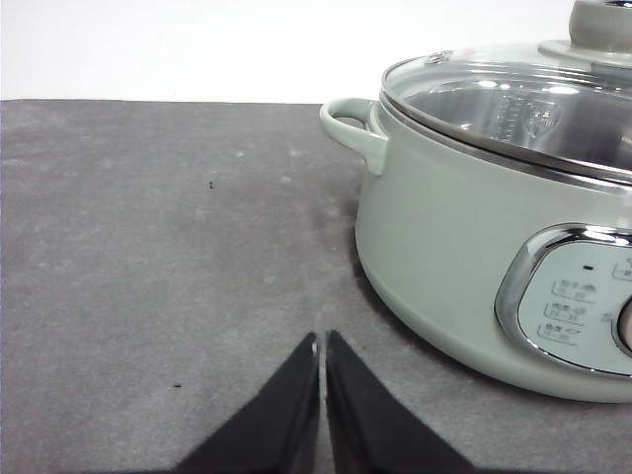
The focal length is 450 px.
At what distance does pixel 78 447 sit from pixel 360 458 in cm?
20.8

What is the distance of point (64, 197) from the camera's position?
420mm

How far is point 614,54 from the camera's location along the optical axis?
0.774 feet

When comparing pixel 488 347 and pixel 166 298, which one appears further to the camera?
pixel 166 298

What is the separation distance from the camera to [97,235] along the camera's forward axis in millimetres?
370

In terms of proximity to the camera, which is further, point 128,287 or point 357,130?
point 128,287

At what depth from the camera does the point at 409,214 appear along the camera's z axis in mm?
242

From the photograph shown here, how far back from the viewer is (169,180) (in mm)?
461

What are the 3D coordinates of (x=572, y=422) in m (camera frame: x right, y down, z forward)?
(0.133, 0.102, 0.246)

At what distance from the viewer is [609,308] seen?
7.46 inches

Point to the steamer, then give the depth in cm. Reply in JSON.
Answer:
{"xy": [474, 248], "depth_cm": 21.3}

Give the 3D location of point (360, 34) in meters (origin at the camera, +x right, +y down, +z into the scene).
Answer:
(0.048, -0.304, 0.677)

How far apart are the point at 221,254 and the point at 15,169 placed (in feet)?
0.889

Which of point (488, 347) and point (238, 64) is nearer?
point (488, 347)

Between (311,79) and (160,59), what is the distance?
22.3cm

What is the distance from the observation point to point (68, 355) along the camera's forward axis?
10.41 inches

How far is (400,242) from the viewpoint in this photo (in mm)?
253

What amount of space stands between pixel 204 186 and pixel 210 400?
0.856ft
